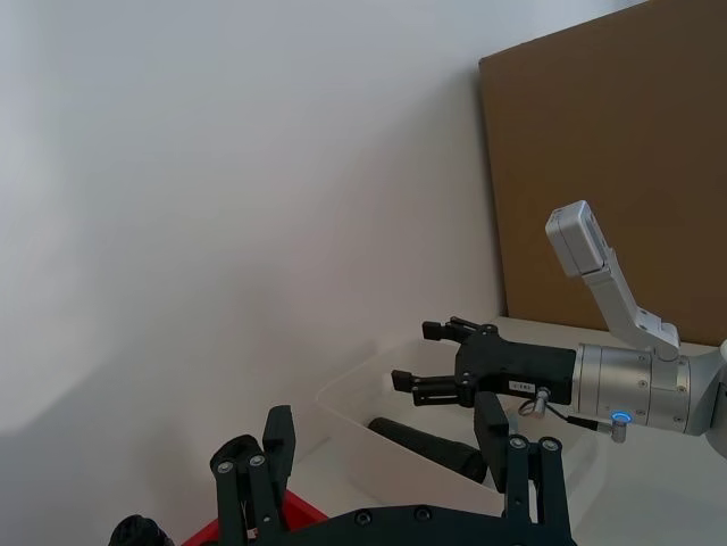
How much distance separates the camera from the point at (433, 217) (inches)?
31.6 in.
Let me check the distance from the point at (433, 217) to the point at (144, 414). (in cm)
54.2 cm.
